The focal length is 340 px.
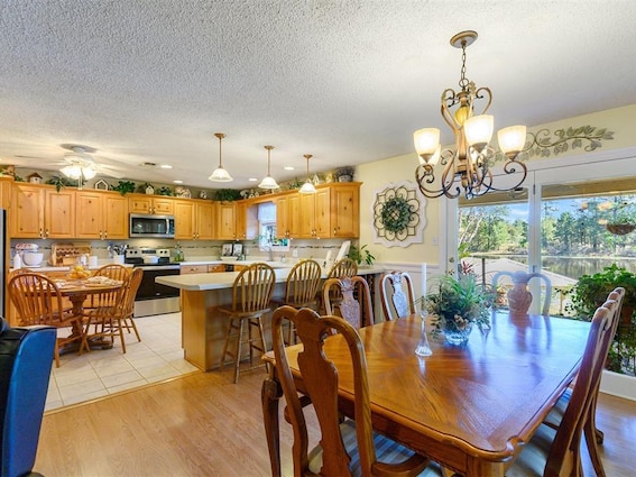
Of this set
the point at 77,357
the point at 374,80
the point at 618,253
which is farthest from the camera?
the point at 77,357

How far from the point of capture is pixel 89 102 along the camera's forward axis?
8.98ft

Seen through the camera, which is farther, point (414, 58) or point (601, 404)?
point (601, 404)

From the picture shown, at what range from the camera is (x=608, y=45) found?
6.10 ft

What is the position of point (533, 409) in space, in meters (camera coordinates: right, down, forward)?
(0.69, 0.55, 1.06)

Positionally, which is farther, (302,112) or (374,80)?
(302,112)

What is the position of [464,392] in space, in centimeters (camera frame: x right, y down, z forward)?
(53, 55, 119)

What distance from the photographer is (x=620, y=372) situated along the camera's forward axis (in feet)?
9.14

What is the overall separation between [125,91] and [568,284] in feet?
13.4

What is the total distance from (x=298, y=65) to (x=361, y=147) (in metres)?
1.94

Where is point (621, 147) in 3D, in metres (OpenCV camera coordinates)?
(2.51, -0.75, 2.71)

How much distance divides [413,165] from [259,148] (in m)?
1.91

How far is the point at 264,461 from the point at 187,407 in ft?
3.02

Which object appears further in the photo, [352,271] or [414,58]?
[352,271]

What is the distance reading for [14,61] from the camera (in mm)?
2113

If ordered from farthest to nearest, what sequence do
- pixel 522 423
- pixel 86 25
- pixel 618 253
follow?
pixel 618 253 > pixel 86 25 > pixel 522 423

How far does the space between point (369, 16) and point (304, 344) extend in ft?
5.16

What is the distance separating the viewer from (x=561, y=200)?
3.08 metres

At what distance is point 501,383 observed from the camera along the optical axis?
1271 mm

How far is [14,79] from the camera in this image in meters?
2.34

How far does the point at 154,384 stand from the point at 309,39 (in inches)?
116

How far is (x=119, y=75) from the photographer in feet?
7.53

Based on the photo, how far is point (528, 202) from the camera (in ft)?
10.6
